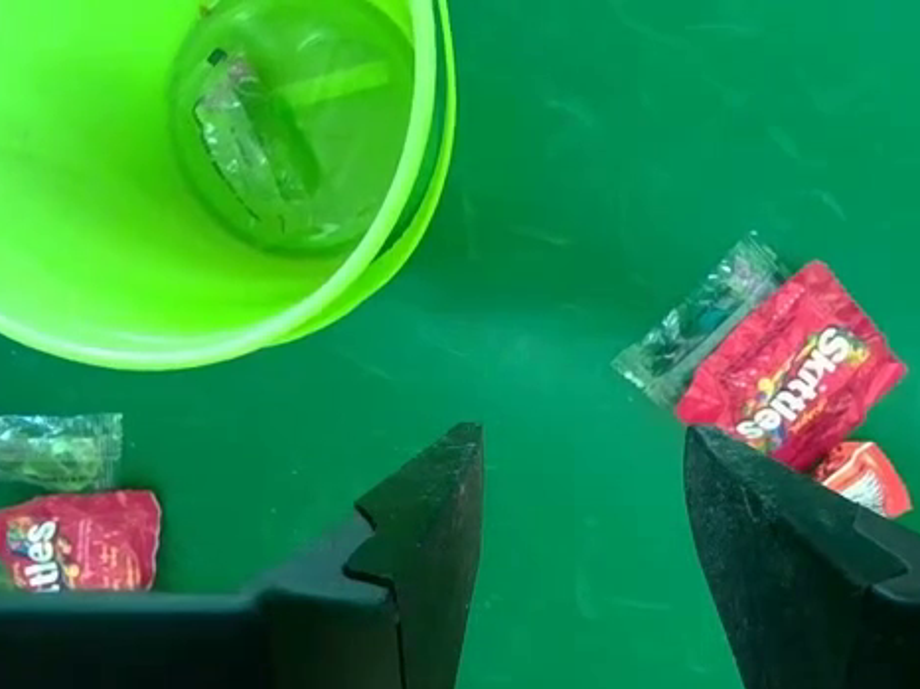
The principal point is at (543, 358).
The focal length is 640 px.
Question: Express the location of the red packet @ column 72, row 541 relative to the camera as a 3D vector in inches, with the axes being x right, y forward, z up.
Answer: (-8.1, 11.0, -3.3)

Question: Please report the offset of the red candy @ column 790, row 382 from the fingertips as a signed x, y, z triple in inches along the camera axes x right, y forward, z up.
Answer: (3.6, 6.0, 0.2)

